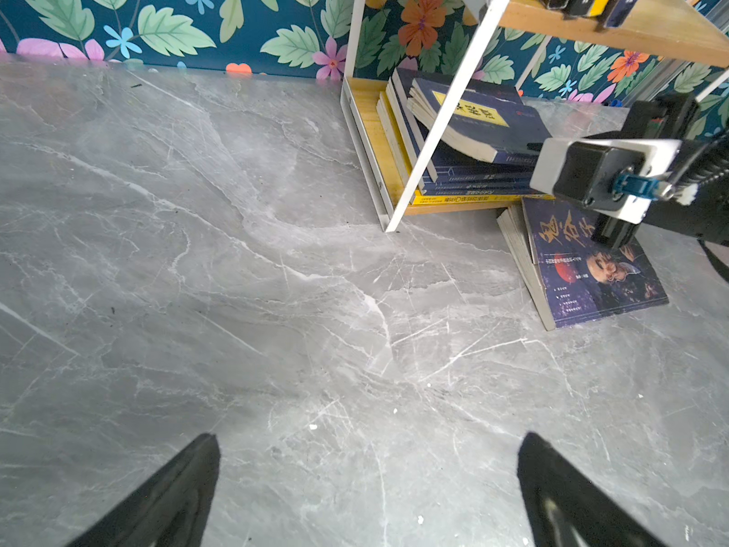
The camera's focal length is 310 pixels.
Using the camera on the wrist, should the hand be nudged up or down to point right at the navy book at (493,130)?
up
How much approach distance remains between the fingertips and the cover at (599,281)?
about 275 millimeters
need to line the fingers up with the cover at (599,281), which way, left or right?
right
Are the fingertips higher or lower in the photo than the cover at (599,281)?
lower
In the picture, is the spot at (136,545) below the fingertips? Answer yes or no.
yes
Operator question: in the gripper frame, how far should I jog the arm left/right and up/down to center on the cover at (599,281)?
292 millimeters right, 89 millimeters down
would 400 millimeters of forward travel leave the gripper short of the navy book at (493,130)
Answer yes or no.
no
